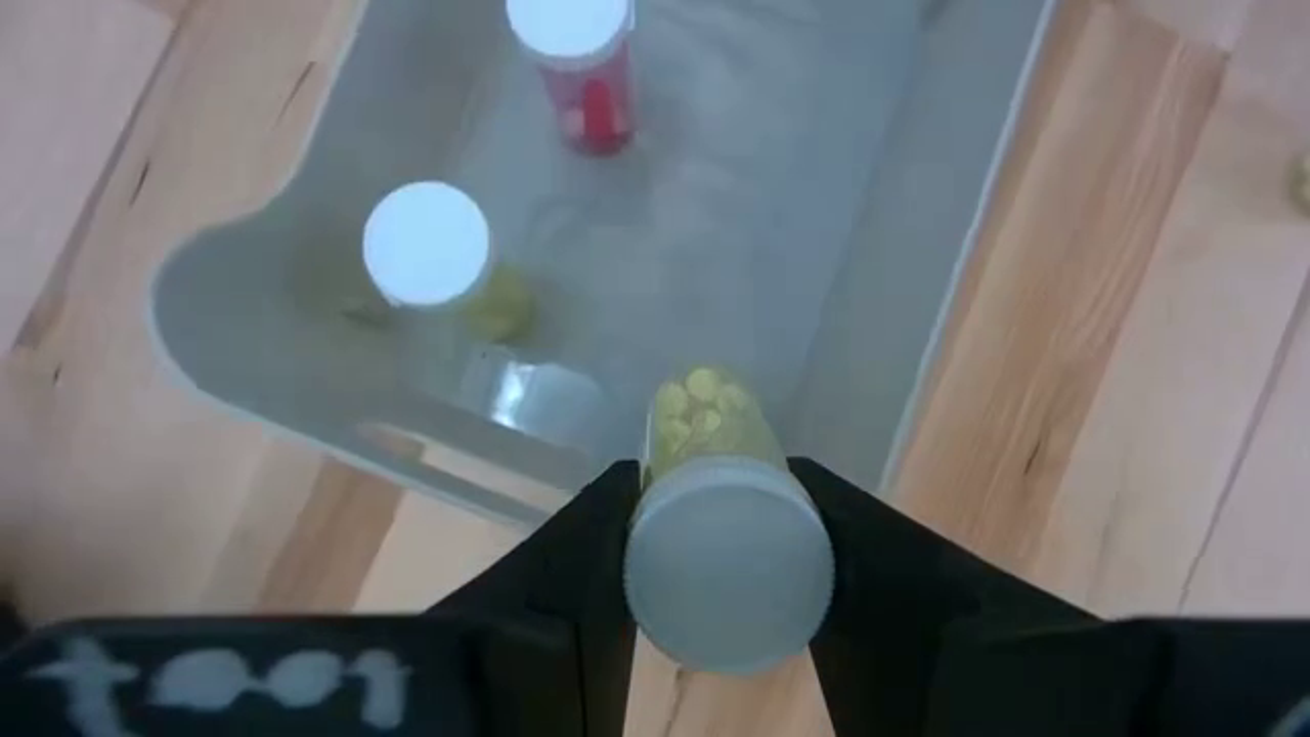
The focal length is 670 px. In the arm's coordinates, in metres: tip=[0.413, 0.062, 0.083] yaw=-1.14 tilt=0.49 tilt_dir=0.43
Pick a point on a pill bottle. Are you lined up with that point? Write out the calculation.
Pill bottle: pixel (709, 418)
Where the gripper would land: (721, 492)
Gap right in the picture ≈ -0.002 m
Gap up in the picture ≈ 0.012 m
Picture right, in the arm's axes = (cos(yaw), sin(yaw)) = (cos(-1.14), sin(-1.14)) = (0.418, -0.909)
Picture up, in the arm's axes = (-sin(yaw), cos(yaw)) = (0.909, 0.418)
Move = gap right * picture right + gap up * picture up = -0.002 * (0.418, -0.909) + 0.012 * (0.909, 0.418) = (0.010, 0.007) m
Target = tip + move = (0.413, 0.062) + (0.010, 0.007) = (0.423, 0.069) m
Distance to move = sqrt(0.010^2 + 0.007^2) = 0.012 m
Lined up (within 0.02 m)? 0.012 < 0.02, so yes
